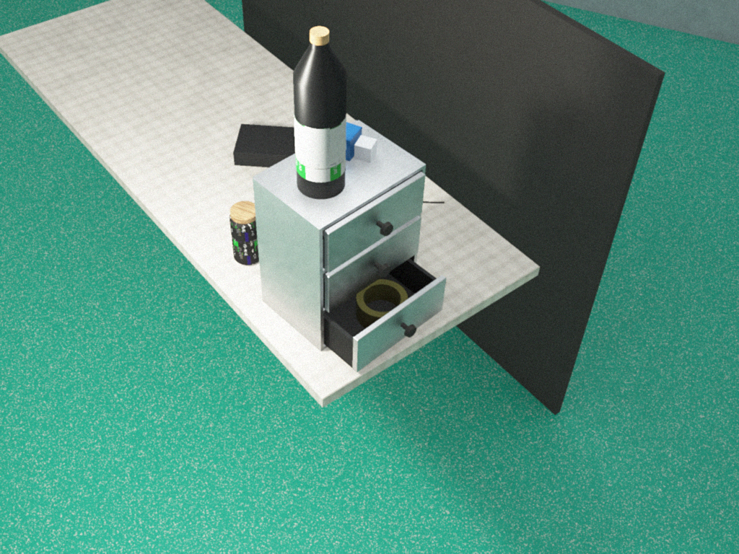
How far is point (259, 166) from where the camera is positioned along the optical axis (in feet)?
7.184

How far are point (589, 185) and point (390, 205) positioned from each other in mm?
636

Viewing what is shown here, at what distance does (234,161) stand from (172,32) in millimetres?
633

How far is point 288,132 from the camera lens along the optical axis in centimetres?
222.5

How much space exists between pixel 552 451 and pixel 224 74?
137.7cm

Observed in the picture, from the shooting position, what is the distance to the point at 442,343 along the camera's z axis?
9.177 ft

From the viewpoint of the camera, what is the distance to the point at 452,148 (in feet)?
8.039

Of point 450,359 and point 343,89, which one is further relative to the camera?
point 450,359

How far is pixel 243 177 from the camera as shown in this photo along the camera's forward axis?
7.097ft

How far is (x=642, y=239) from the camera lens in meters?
3.151

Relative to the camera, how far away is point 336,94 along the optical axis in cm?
146.8

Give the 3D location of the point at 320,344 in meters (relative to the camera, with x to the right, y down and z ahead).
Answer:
(-0.097, 0.133, 1.789)

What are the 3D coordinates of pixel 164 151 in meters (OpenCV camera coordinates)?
(-0.501, -0.308, 2.224)

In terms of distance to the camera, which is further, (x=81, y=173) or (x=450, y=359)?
(x=81, y=173)

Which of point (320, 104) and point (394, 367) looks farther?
point (394, 367)

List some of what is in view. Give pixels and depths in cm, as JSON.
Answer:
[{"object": "box", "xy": [263, 145], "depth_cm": 218.7}, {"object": "cube", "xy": [365, 148], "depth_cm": 167.3}]

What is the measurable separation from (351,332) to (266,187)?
36.4 cm

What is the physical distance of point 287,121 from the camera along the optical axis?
2321 mm
